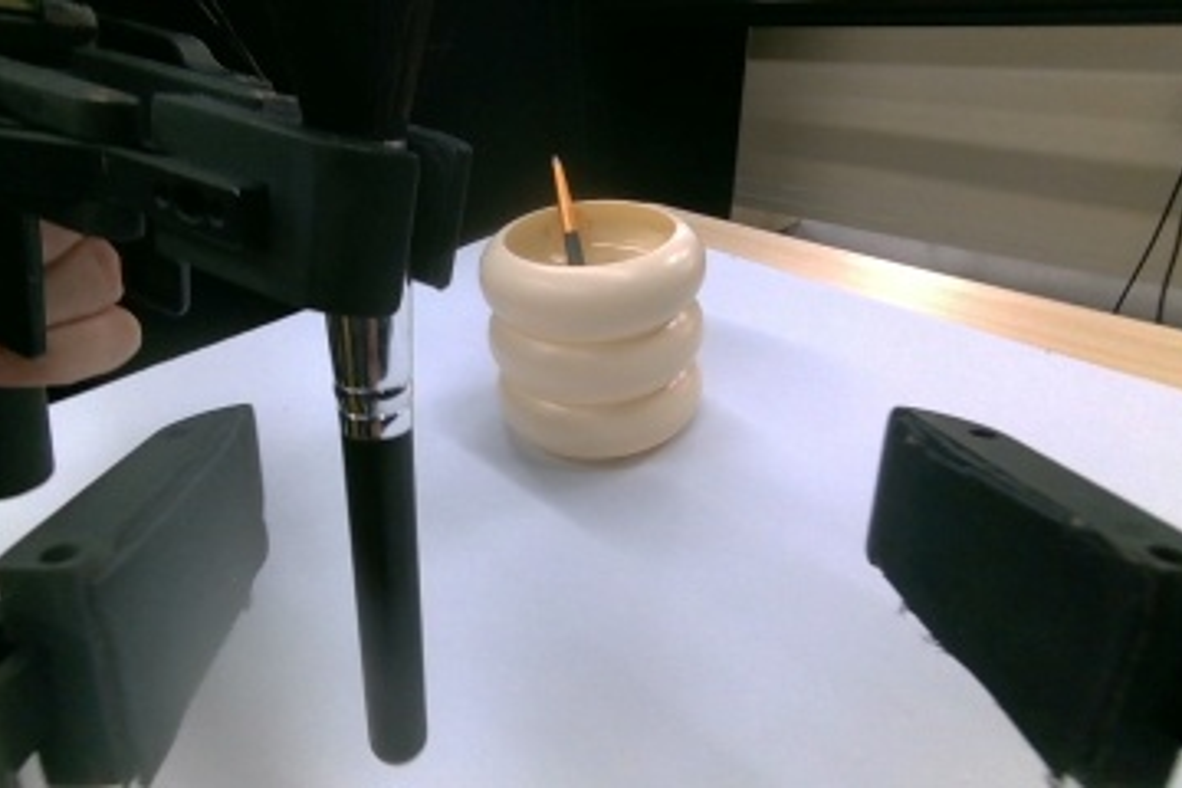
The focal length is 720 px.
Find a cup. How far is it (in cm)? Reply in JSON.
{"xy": [595, 320], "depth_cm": 29.1}
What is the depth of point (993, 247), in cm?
135.8
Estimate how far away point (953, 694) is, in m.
0.22
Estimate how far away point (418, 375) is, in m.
0.43
